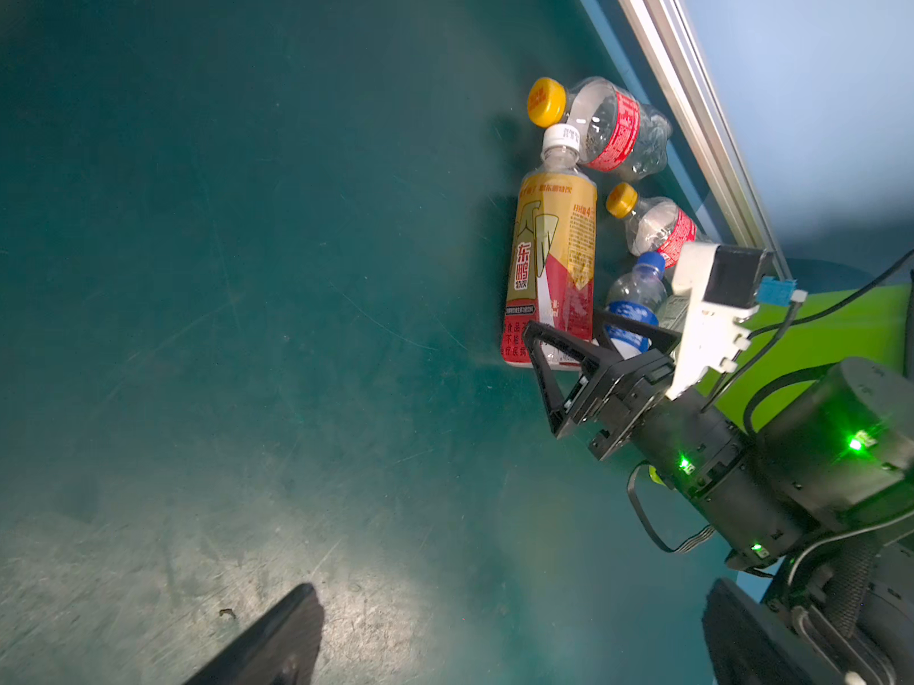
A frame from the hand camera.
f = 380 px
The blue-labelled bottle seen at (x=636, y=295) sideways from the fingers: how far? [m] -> right 0.120m
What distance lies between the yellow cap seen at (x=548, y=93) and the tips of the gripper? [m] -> 0.321m
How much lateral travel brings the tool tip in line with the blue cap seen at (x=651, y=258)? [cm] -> right 14.5cm
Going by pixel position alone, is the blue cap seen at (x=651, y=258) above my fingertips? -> yes
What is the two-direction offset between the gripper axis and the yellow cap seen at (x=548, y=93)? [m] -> right 0.031m, then up 0.129m
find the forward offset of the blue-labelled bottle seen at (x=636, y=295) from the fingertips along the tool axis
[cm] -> 28.8cm
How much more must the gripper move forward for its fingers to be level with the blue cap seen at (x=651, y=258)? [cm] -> 33.0cm
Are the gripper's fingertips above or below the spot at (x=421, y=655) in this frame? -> above
